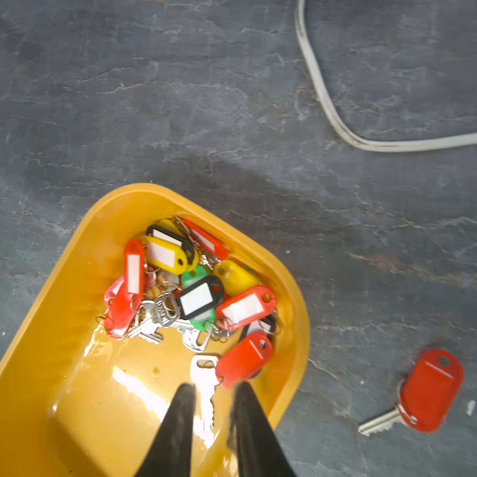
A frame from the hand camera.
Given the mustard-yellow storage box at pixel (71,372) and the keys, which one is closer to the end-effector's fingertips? keys
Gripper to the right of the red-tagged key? no
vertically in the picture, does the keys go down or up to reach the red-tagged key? down
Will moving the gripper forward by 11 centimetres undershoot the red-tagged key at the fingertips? no
